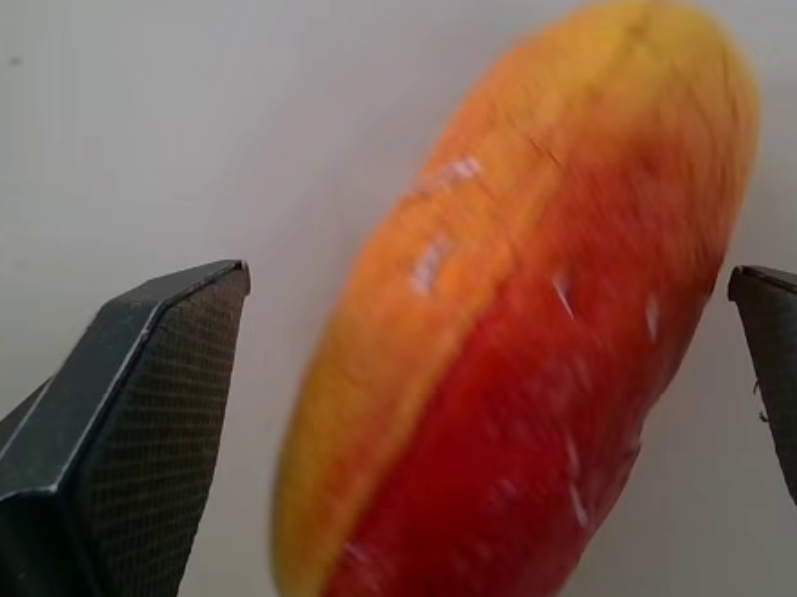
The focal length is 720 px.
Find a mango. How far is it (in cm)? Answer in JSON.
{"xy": [529, 339], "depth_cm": 7.8}
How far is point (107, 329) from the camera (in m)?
0.071
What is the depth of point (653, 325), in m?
0.086
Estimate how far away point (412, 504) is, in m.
0.073
